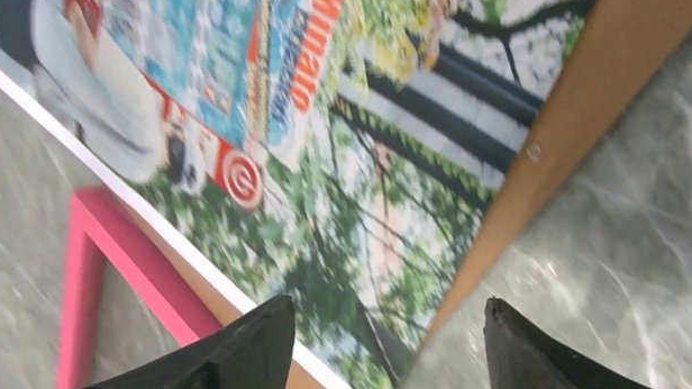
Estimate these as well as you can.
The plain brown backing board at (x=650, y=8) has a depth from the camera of 130 millimeters.
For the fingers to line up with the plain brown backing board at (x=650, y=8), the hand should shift 71 millimeters to the right.
